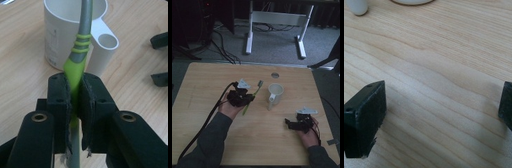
(1) For the spot at (128,27) and the spot at (41,116), whose distance to the camera is larger?
Solution: the spot at (128,27)
(2) For the spot at (72,7) and the spot at (90,62), whose distance to the camera is larger?
Solution: the spot at (72,7)
(3) For the spot at (30,73) and the spot at (12,13), whose distance to the camera is larger?
Solution: the spot at (12,13)
(4) Is the spot at (140,8) less than 30 inches from the camera?
Solution: yes
(5) If you measured straight from the spot at (30,73) to the spot at (12,13) with a ruler, what would you get in inches?
Solution: 5.4 inches
(6) Length of the straight line joining the spot at (72,7) and the spot at (90,62) in inches?
Solution: 3.7 inches
(7) Distance of the spot at (140,8) relative to the spot at (41,116) in inches?
Solution: 15.4 inches
